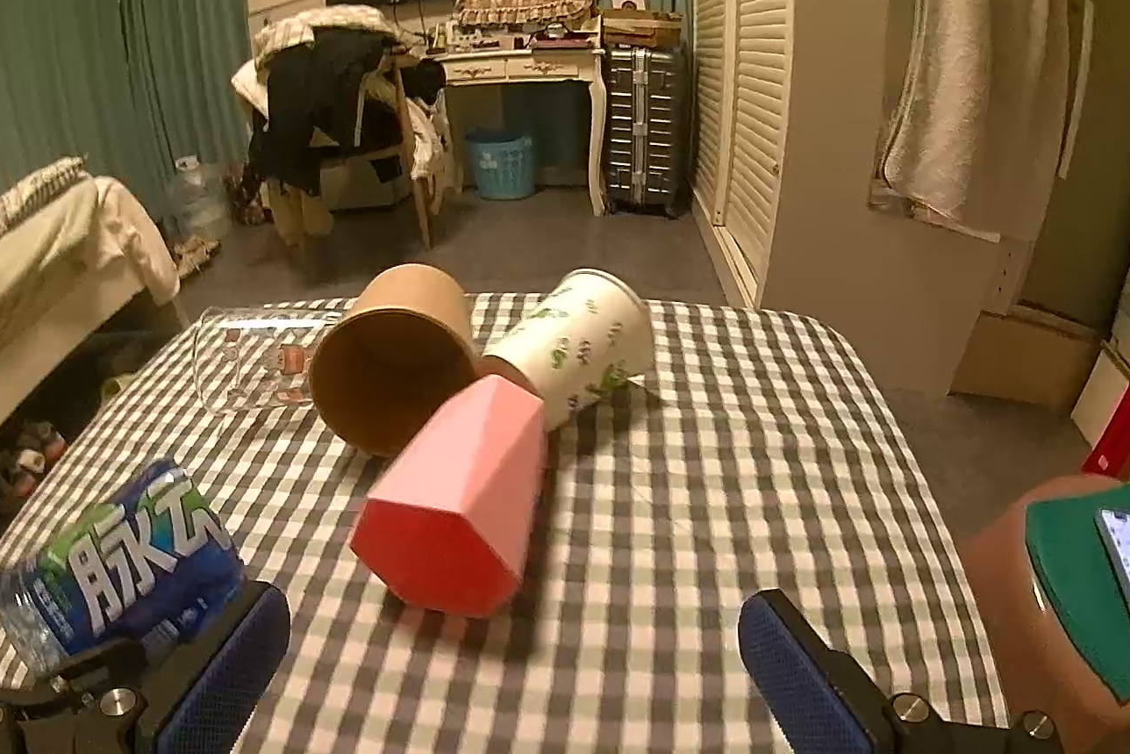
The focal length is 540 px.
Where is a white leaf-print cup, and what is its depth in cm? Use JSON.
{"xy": [575, 344], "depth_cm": 26.7}
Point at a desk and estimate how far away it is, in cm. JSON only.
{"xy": [518, 63], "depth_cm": 172.8}
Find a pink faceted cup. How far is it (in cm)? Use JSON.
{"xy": [461, 502], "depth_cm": 17.7}
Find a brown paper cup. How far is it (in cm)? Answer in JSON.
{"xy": [390, 362], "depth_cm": 30.3}
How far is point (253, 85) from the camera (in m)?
1.27
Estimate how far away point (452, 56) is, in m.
1.75
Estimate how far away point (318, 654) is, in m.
0.20
